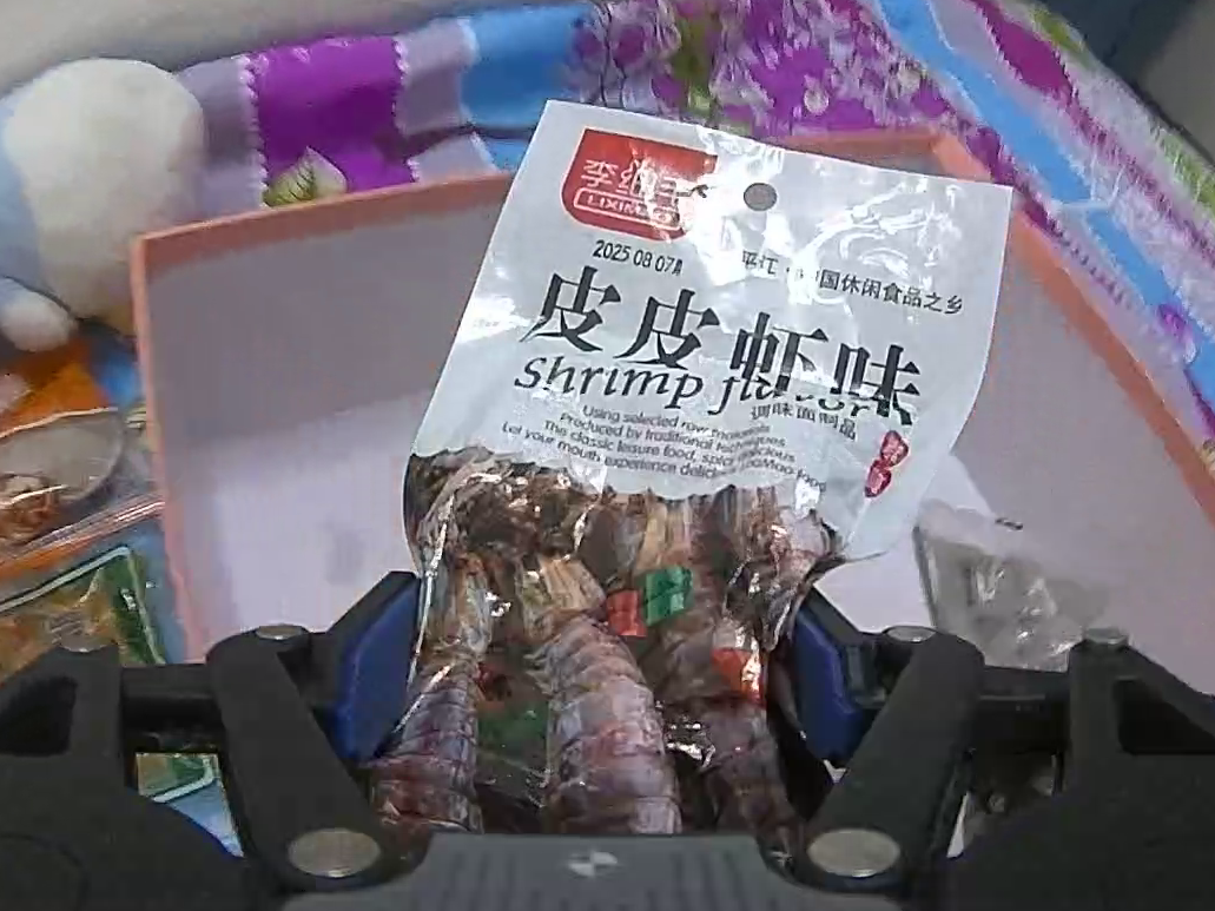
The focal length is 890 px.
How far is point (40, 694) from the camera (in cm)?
7.8
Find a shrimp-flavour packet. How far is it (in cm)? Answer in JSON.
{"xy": [713, 371], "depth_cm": 16.3}
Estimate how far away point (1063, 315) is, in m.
0.318
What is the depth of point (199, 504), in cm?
30.1
